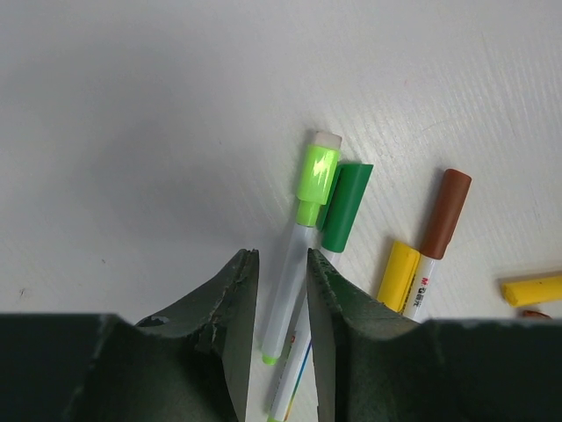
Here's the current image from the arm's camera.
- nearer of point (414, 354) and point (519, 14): point (414, 354)
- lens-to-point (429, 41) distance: 5.8 in
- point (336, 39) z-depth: 5.7 in
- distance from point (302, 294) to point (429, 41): 5.0 in
